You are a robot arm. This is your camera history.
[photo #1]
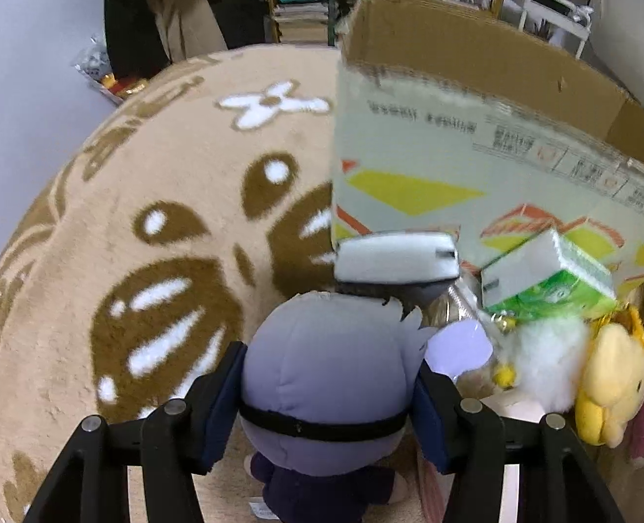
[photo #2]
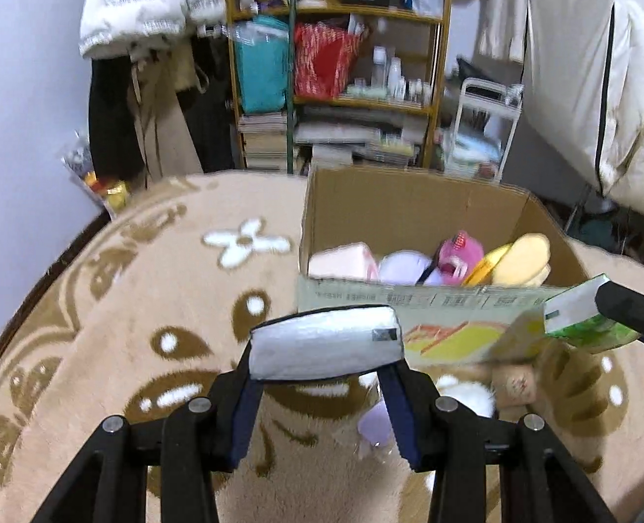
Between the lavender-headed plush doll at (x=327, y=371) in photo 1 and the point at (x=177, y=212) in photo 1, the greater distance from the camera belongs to the point at (x=177, y=212) in photo 1.
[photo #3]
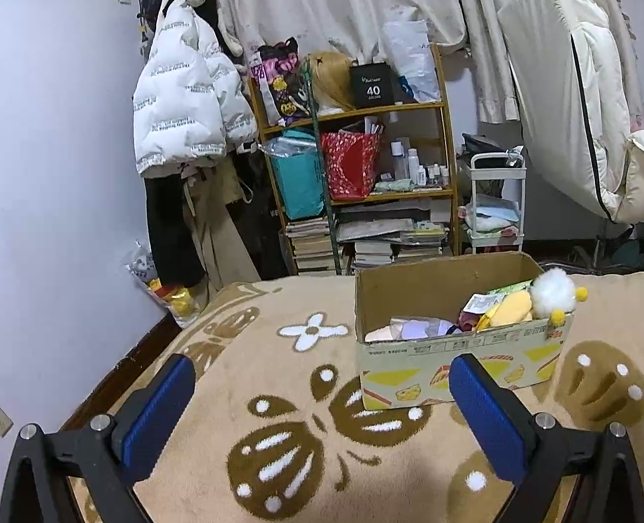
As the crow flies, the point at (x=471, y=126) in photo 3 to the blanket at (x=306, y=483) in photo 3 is 53 inches.
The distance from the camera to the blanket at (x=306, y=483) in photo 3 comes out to 10 inches.
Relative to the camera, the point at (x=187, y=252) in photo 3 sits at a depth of 43 inches.
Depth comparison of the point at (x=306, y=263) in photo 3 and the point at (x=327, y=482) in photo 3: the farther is the point at (x=306, y=263) in photo 3.
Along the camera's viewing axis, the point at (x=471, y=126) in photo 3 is 43 inches out.
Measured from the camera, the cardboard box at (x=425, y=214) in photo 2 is 12 inches away.
